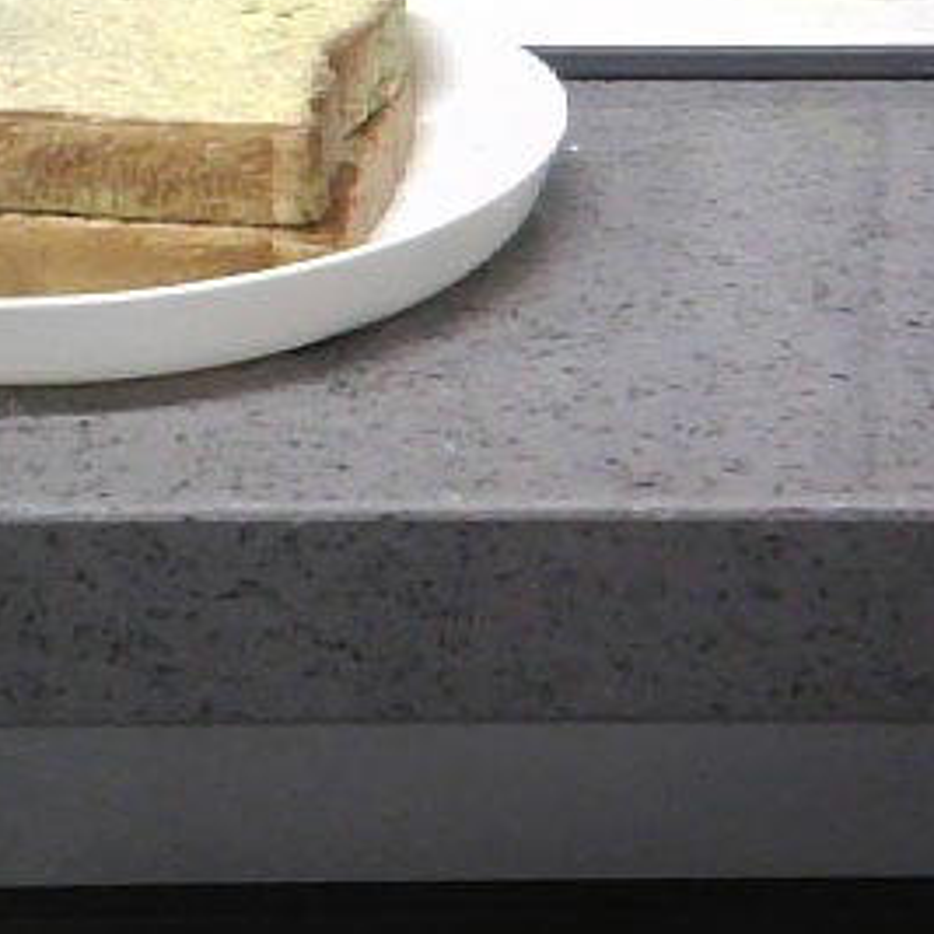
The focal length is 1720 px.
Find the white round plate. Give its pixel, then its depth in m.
(487, 127), 0.398 m
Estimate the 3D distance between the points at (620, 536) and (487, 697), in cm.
3.6
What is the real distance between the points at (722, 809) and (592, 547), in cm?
7.4
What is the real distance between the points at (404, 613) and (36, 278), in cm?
9.4
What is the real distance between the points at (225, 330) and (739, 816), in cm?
12.5
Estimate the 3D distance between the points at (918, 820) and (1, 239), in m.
0.192
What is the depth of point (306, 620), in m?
0.266
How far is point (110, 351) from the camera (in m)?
0.279
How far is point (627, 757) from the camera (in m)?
0.301
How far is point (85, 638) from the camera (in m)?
0.267
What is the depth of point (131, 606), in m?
0.264
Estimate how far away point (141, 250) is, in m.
0.299
